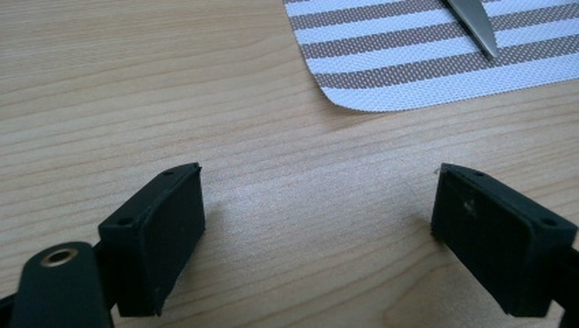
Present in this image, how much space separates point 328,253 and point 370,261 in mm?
14

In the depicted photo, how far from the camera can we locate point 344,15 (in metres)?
0.155

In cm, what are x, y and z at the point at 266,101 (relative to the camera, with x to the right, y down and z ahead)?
(-1.0, -2.7, 12.8)

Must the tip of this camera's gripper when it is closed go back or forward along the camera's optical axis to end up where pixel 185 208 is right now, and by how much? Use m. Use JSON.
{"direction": "back", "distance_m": 0.036}

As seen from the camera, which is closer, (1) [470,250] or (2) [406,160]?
(1) [470,250]

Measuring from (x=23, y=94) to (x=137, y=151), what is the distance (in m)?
0.063

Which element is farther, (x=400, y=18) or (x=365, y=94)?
(x=400, y=18)

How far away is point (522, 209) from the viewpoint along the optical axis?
0.204 ft

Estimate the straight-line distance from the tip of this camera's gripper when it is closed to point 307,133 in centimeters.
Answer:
2.2

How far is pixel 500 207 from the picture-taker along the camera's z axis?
0.212ft

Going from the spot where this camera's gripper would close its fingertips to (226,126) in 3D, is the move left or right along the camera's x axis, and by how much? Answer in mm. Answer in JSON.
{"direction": "left", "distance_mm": 36}

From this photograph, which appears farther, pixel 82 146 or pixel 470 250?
pixel 82 146

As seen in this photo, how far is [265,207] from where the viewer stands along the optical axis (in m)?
0.106

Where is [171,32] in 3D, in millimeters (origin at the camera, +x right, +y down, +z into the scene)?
(-60, -67, 149)

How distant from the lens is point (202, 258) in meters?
0.097

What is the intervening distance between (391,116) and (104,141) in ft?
0.386

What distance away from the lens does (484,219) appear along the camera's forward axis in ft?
0.229

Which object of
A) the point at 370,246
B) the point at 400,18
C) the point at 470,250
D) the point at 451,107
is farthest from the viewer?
the point at 400,18

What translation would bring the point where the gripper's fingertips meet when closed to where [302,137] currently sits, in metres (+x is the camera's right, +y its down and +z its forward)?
(-0.005, -0.018, 0.006)

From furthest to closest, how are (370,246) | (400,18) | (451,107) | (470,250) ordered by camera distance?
1. (400,18)
2. (451,107)
3. (370,246)
4. (470,250)

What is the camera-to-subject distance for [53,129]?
0.121m

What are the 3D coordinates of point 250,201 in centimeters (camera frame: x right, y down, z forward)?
(-1.4, 1.3, 10.7)

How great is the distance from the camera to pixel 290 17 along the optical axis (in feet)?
0.506

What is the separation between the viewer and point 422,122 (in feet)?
0.405

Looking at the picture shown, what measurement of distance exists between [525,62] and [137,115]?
0.179m
